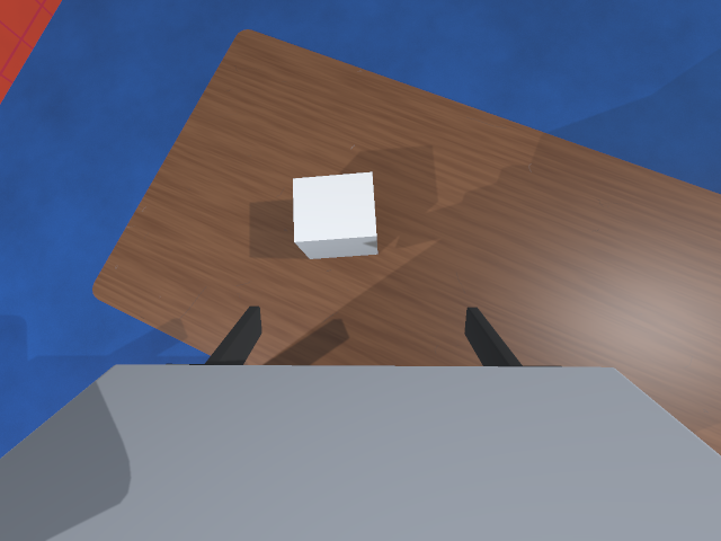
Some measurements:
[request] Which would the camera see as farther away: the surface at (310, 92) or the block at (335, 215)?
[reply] The surface at (310, 92)
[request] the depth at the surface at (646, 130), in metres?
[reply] About 0.244 metres
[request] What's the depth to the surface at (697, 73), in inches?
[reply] About 9.8 inches
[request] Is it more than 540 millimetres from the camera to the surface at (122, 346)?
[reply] No
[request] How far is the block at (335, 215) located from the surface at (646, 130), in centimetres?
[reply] About 22.6 centimetres
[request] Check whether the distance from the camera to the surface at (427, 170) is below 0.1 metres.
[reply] No
